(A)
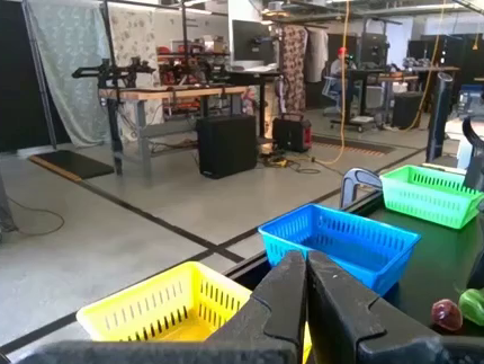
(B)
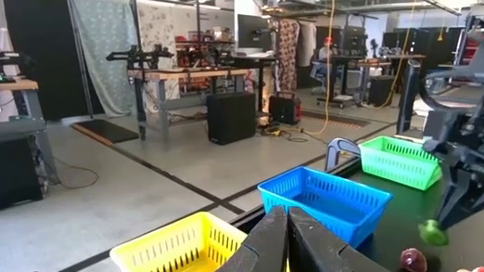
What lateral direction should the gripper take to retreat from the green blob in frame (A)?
Left.
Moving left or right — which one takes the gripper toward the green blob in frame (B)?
Right.
